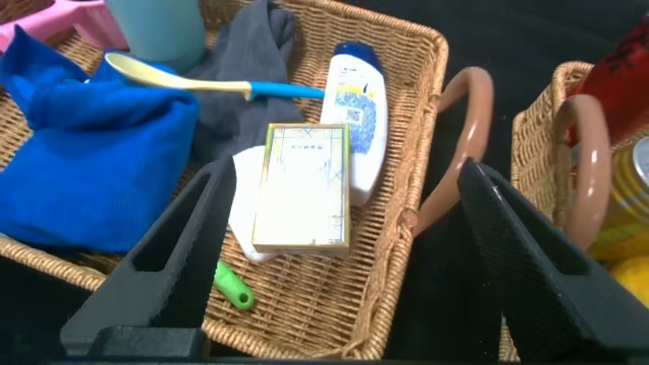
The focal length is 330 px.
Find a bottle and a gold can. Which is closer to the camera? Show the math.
Bottle: pixel (355, 104), depth ~ 26.3 cm
Gold can: pixel (621, 243), depth ~ 22.3 cm
Compare the depths: 22.3 < 26.3
Closer to the camera: gold can
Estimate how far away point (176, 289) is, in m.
0.08
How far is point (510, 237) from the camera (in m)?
0.10
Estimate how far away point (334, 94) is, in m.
0.27
